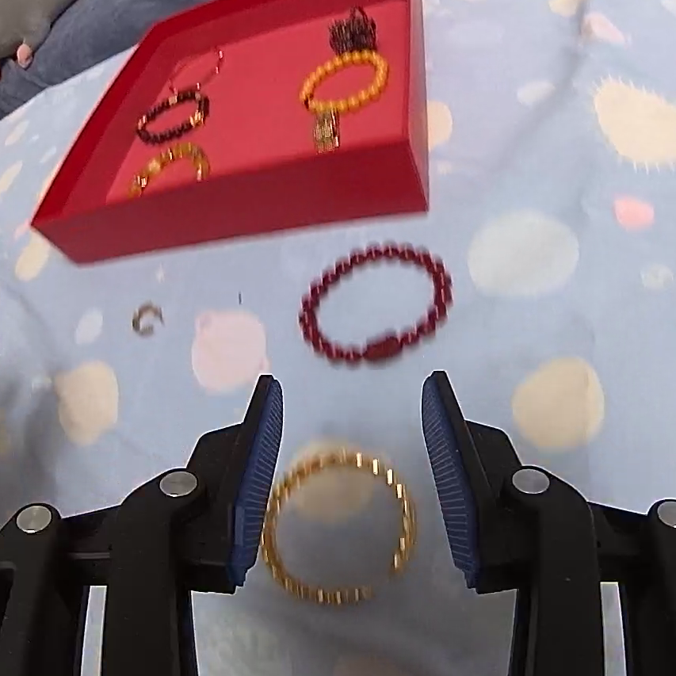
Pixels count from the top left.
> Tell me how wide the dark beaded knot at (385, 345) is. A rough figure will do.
7 cm
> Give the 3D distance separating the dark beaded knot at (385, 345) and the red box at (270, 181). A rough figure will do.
9 cm
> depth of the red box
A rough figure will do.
22 cm
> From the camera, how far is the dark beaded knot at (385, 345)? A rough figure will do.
20 cm
